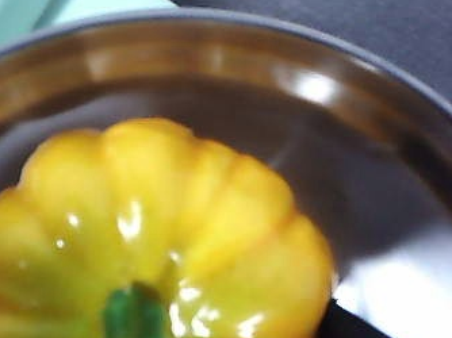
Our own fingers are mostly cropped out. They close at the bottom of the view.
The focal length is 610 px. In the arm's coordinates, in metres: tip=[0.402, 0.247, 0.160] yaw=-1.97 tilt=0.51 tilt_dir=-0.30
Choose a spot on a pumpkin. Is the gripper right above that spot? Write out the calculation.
Pumpkin: at (144, 308)
Where the gripper would land: (142, 324)
Error right in the picture ≈ 0.001 m
Error up in the picture ≈ 0.005 m
Picture right, in the arm's axes = (cos(yaw), sin(yaw)) = (cos(-1.97), sin(-1.97)) = (-0.389, -0.921)
Picture up, in the arm's axes = (-sin(yaw), cos(yaw)) = (0.921, -0.389)
Move = error right × picture right + error up × picture up = 0.001 × (-0.389, -0.921) + 0.005 × (0.921, -0.389) = (0.004, -0.003) m
Target = tip + move = (0.402, 0.247) + (0.004, -0.003) = (0.406, 0.244) m
Length of the move = √(0.004² + (-0.003)²) = 0.005 m
Lined up (within 0.02 m)? 0.005 < 0.02, so yes
